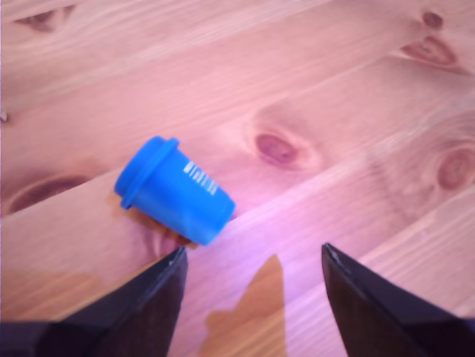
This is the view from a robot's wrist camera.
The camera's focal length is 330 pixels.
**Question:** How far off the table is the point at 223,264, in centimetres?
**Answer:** 0.0 cm

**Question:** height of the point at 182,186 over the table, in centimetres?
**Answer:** 3.0 cm

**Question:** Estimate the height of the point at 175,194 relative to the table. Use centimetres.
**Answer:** 2.9 cm

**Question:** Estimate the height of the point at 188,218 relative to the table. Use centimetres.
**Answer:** 2.3 cm

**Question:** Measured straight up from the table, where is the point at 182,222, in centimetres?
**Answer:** 2.1 cm

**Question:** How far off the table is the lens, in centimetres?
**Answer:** 15.8 cm

